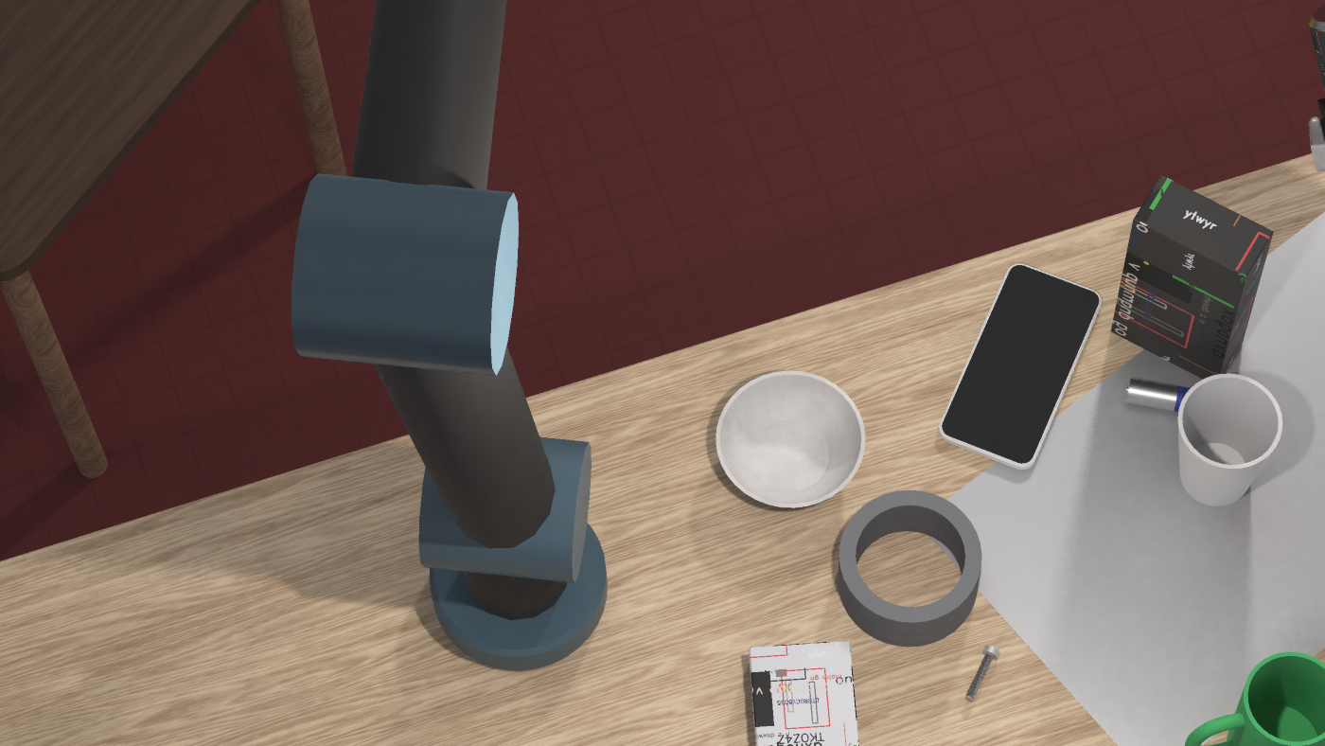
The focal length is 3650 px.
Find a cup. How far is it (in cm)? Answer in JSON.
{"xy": [1226, 436], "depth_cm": 260.3}
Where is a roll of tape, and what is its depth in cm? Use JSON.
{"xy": [919, 520], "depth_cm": 257.3}
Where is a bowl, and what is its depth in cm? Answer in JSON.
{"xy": [790, 439], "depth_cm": 262.2}
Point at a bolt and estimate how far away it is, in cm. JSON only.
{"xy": [982, 668], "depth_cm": 254.2}
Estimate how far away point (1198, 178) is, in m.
3.62
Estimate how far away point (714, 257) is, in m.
3.59
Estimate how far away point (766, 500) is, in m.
2.57
